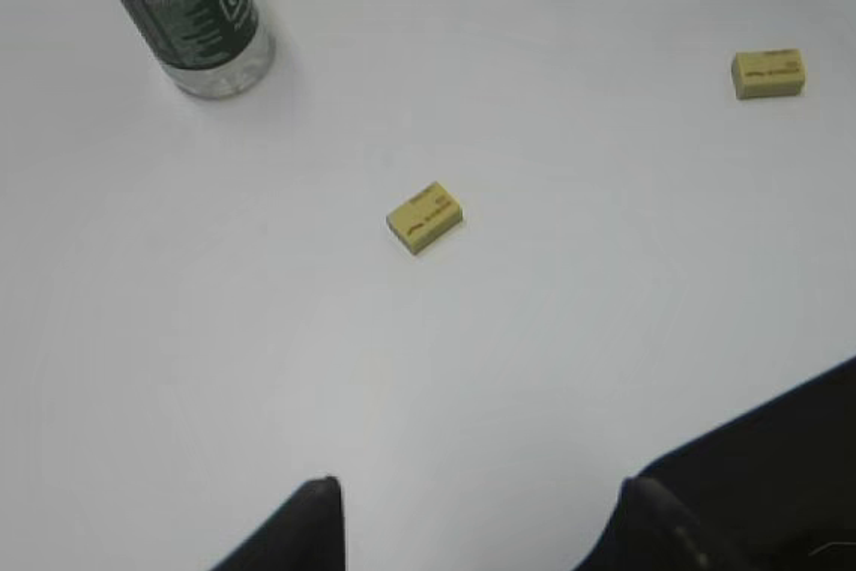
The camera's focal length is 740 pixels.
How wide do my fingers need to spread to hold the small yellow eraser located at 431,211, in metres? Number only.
0.032
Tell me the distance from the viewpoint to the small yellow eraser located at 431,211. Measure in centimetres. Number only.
35.8
